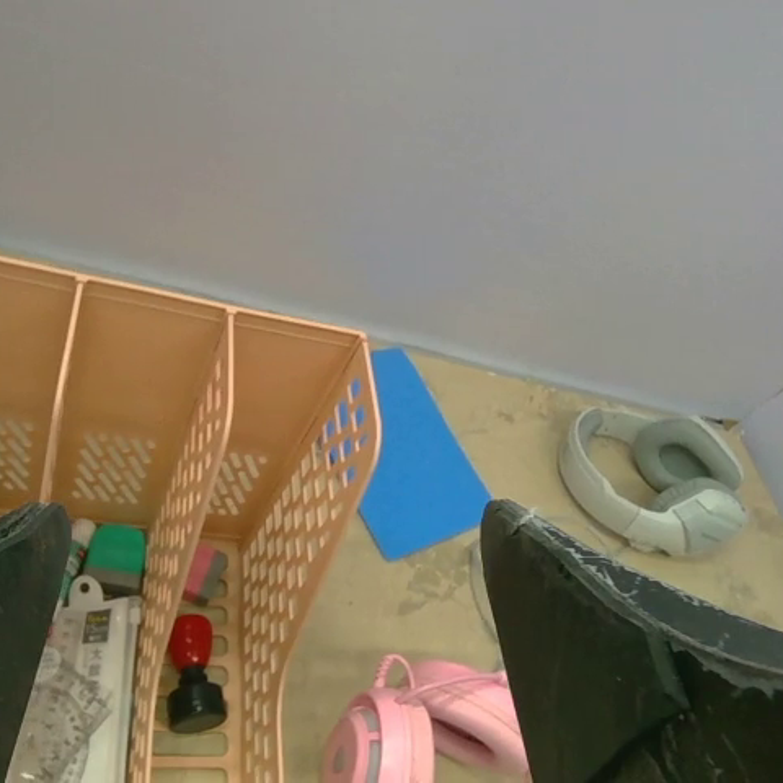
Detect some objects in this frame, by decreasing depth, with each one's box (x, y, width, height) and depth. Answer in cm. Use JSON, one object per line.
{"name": "white headphones", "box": [560, 408, 187, 147], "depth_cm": 80.5}
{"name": "pink eraser", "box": [184, 542, 36, 62], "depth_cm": 54.2}
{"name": "green eraser", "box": [85, 525, 60, 49], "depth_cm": 53.8}
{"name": "red round object", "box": [168, 615, 46, 57], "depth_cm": 50.6}
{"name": "pink headphones", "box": [323, 654, 206, 129], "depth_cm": 44.7}

